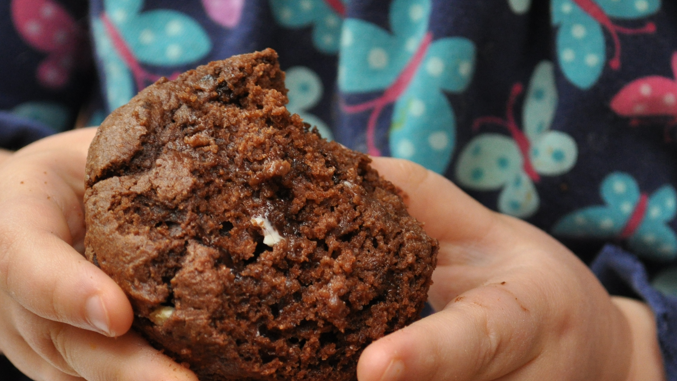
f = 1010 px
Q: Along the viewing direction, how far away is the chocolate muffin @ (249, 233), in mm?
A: 193 mm.
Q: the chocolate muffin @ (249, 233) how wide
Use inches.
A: 2.6 in.
